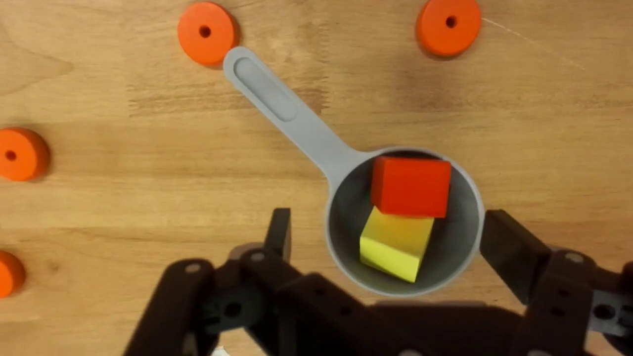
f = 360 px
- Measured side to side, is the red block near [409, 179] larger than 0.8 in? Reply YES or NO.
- YES
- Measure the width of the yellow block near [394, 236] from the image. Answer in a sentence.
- The breadth of the yellow block near [394, 236] is about 1.3 in.
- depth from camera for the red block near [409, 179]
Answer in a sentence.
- The range from the camera to the red block near [409, 179] is 7.4 in.
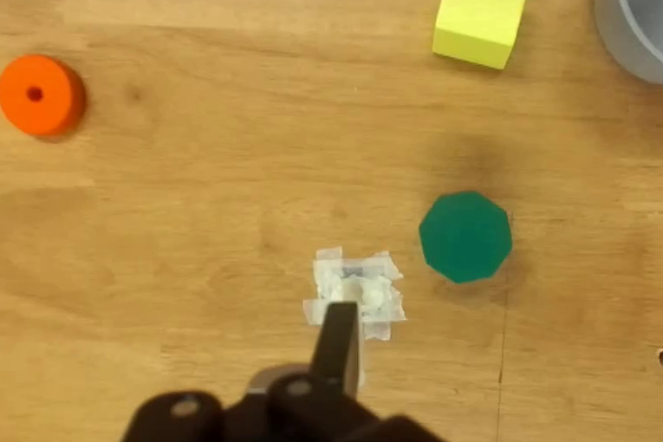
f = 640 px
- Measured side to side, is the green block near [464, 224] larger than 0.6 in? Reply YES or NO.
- YES
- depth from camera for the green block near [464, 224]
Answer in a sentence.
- The range from the camera to the green block near [464, 224] is 10.2 in.
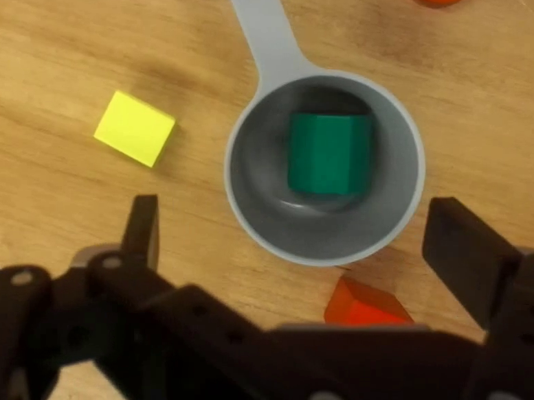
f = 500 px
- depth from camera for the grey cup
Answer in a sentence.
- The range from the camera to the grey cup is 10.0 in.
